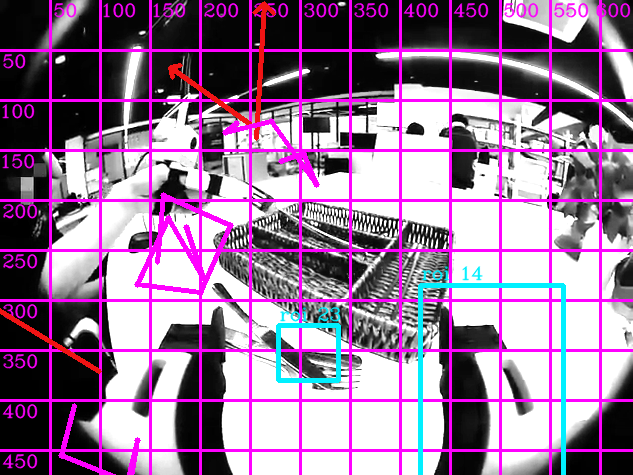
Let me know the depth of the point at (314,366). Looks like 16.0 cm.
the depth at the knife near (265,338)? It's roughly 19.1 cm from the lens.
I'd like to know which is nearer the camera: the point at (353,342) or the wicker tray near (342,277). The point at (353,342), it seems.
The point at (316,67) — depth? About 333.0 cm.
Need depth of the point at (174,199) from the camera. I'd estimate 25.4 cm.
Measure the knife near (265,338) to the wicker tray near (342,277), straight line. About 13.3 cm.
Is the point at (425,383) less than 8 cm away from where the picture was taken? nope
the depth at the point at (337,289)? 26.7 cm or so.
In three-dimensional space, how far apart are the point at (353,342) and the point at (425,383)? approx 8.8 cm
